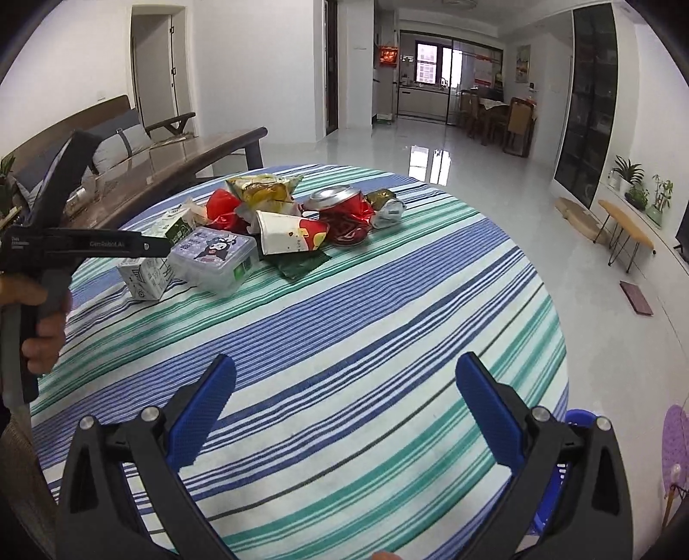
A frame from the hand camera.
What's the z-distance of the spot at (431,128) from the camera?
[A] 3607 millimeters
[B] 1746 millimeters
[A]

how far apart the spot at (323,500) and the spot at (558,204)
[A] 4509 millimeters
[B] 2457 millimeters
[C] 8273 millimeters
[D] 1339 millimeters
[B]

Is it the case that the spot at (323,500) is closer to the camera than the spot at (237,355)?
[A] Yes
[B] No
[A]

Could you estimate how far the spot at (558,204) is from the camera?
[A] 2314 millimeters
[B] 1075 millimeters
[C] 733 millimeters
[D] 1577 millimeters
[D]

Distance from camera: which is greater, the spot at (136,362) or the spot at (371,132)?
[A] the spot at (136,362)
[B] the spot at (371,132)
[B]

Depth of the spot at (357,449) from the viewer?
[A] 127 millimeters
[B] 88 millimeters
[A]

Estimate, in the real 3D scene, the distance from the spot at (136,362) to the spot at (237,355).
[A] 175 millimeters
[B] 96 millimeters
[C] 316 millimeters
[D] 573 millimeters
[B]

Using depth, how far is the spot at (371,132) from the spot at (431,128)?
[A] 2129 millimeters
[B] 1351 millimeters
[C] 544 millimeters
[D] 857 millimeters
[B]

